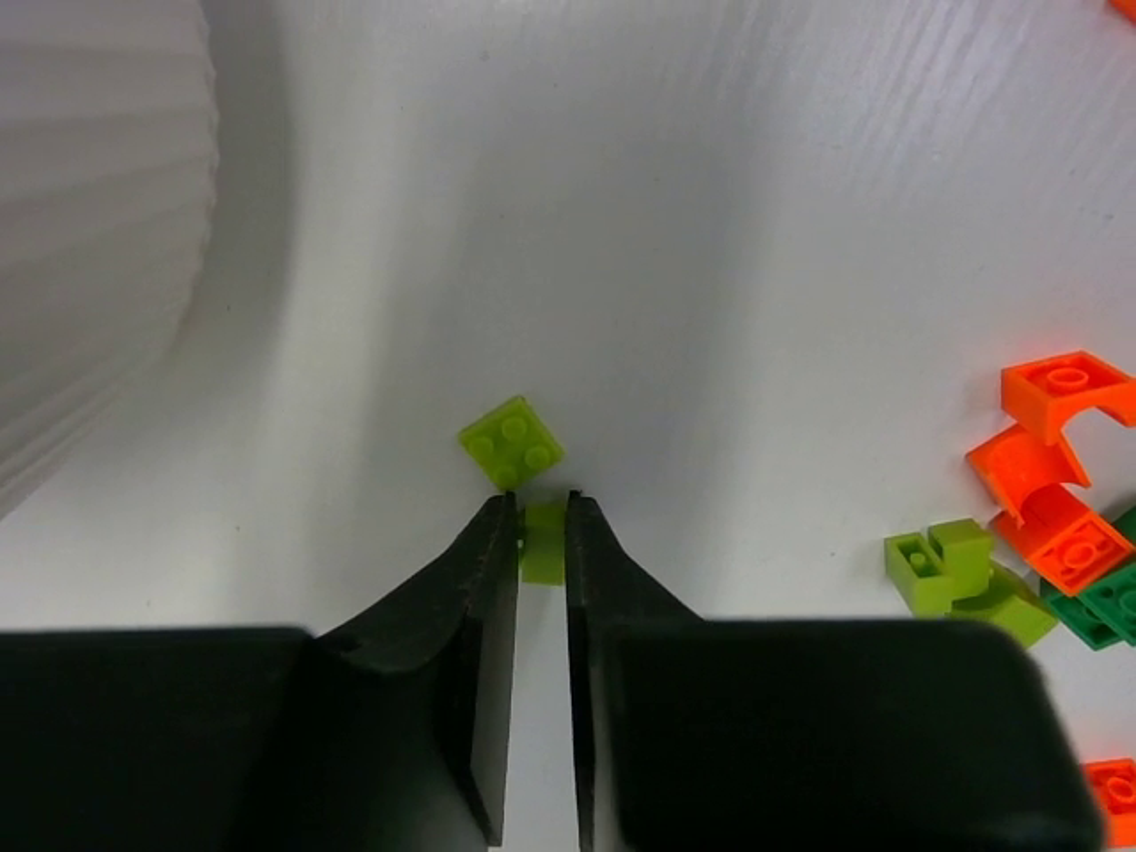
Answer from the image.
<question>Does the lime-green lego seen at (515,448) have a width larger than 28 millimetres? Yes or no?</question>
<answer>No</answer>
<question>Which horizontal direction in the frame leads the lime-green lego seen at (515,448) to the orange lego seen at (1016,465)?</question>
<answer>Right</answer>
